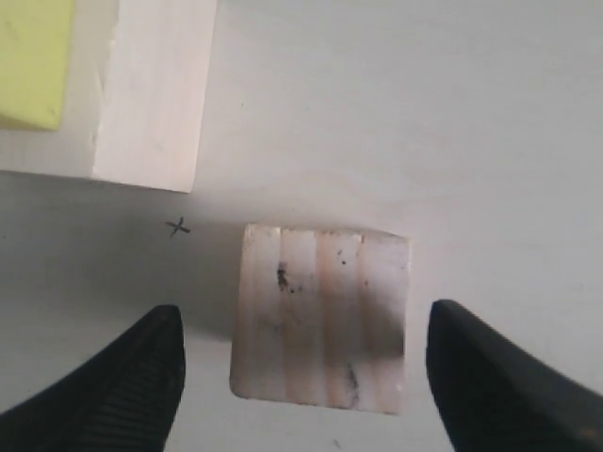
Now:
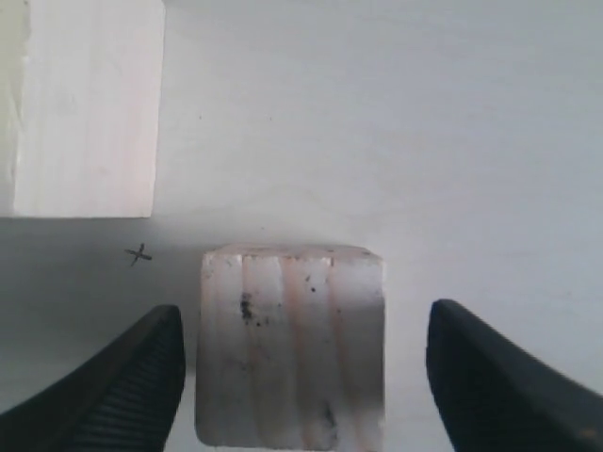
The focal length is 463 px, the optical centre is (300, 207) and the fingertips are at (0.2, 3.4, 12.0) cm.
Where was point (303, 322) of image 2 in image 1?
[333, 291]
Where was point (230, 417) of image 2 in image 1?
[262, 373]
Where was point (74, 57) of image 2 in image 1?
[147, 44]
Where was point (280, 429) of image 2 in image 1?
[307, 387]
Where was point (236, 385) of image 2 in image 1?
[269, 344]
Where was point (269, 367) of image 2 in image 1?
[299, 330]
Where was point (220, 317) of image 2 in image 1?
[257, 282]
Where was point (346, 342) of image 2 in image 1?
[371, 311]
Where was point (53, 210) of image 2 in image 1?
[120, 176]
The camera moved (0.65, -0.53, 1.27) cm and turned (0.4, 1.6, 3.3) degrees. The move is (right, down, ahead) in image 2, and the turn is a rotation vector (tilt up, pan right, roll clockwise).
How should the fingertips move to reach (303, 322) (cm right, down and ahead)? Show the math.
Match in image 1: (333, 291)
Lens distortion: small
With the camera's turn undone = (333, 291) rotated by (-0.4, -1.6, -3.3) degrees = (325, 293)
Shift in y = 293 - 322 = -29 px
Pixels from centre = 293 - 207 = 86 px
Depth = (focal length × move down - pixels from centre × move ahead) / shift = (463 × (-0.53) - 86 × 1.27) / (-29) = (-245.39 - 109.22) / (-29) = -354.61 / (-29) = 12.2 cm
Right of the camera = (x - centre x) × depth / focal length = (303 - 300) × 12.2 / 463 = 0.1 cm
Down from the camera = (y - centre y) × depth / focal length = (322 - 207) × 12.2 / 463 = 3.0 cm
Offset = (right, down, depth) - fingertips = (0.1, 3.0, 12.2) - (0.2, 3.4, 12.0) = (-0.1, -0.4, 0.2) cm
Would closing now pinch that exact spot? yes
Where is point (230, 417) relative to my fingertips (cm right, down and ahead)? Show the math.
Match in image 1: (262, 373)
Lens distortion: small
With the camera's turn undone = (262, 373) rotated by (-0.4, -1.6, -3.3) degrees = (259, 379)
Shift in y = 379 - 417 = -38 px
Pixels from centre = 379 - 207 = 172 px
Depth = (focal length × move down - pixels from centre × move ahead) / shift = (463 × (-0.53) - 172 × 1.27) / (-38) = (-245.39 - 218.44) / (-38) = -463.83 / (-38) = 12.2 cm
Right of the camera = (x - centre x) × depth / focal length = (230 - 300) × 12.2 / 463 = -1.8 cm
Down from the camera = (y - centre y) × depth / focal length = (417 - 207) × 12.2 / 463 = 5.5 cm
Offset = (right, down, depth) - fingertips = (-1.8, 5.5, 12.2) - (0.2, 3.4, 12.0) = (-2.0, 2.1, 0.2) cm
Would closing now pinch that exact spot? no
